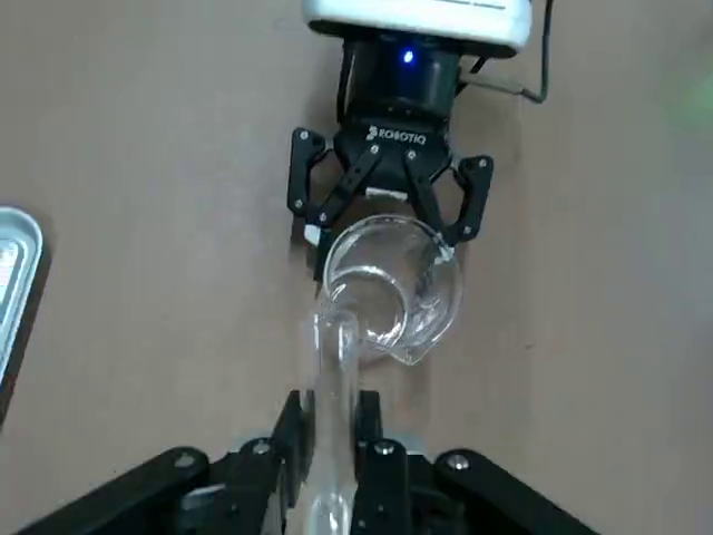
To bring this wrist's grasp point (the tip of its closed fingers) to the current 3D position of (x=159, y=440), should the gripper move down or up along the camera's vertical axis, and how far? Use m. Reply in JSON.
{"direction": "down", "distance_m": 0.058}

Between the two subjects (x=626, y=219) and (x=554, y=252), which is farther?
(x=626, y=219)

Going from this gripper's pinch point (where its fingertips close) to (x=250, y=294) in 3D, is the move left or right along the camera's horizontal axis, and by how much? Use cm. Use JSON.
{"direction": "left", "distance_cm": 7.1}

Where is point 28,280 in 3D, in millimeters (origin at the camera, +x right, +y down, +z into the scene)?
(-219, 4, 284)

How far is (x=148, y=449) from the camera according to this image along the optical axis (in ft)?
0.906

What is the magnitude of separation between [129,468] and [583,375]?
13.29 inches

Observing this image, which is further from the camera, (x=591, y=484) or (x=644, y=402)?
(x=644, y=402)

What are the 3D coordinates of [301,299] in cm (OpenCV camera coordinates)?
(-4.2, 1.9, 32.1)

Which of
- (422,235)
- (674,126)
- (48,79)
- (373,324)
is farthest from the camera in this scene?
(674,126)

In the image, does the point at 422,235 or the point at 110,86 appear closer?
the point at 422,235

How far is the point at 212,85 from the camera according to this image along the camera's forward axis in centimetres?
35.5

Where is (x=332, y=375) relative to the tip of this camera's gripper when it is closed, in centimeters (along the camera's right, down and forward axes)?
(0.0, -1.9, -2.1)

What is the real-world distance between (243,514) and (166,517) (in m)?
0.033

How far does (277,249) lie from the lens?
328mm

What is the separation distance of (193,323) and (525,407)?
0.254 meters

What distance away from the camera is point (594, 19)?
463mm

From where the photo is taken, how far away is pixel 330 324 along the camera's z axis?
13.8 cm

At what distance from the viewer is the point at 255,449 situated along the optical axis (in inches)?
4.23

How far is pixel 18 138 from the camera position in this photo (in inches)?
12.36

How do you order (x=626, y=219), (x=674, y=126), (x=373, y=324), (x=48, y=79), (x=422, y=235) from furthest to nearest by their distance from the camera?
(x=674, y=126)
(x=626, y=219)
(x=48, y=79)
(x=373, y=324)
(x=422, y=235)

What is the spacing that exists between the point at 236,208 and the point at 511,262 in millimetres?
228

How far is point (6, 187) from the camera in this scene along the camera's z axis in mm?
303

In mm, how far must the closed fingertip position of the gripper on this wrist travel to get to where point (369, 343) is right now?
144

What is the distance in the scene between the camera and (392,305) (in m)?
0.304

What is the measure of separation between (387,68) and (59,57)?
265mm

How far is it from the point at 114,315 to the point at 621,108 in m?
0.497

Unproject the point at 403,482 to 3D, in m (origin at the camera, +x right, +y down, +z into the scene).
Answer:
(0.010, 0.045, 0.092)
